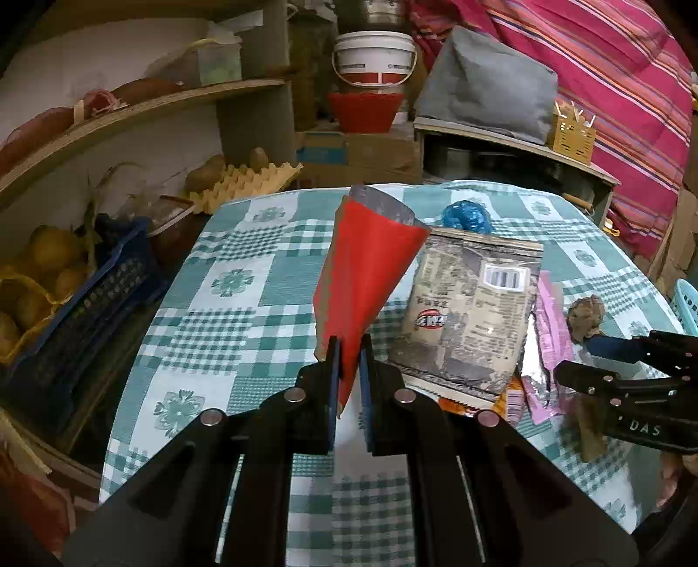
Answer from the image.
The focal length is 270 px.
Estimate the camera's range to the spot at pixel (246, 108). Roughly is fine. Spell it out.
Sixty-three centimetres
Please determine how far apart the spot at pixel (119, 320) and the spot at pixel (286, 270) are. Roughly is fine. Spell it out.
Twenty-eight centimetres
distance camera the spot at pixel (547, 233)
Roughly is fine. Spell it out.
Thirty-three centimetres
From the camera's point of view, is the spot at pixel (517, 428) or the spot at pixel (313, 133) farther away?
The spot at pixel (313, 133)
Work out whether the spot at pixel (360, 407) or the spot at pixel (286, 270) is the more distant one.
The spot at pixel (286, 270)
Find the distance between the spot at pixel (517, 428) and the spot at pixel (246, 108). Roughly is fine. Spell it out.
Eighty-eight centimetres
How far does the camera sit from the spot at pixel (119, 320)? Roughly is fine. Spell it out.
Twenty-nine centimetres
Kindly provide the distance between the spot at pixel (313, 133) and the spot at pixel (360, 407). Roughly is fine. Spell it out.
Seventy-three centimetres
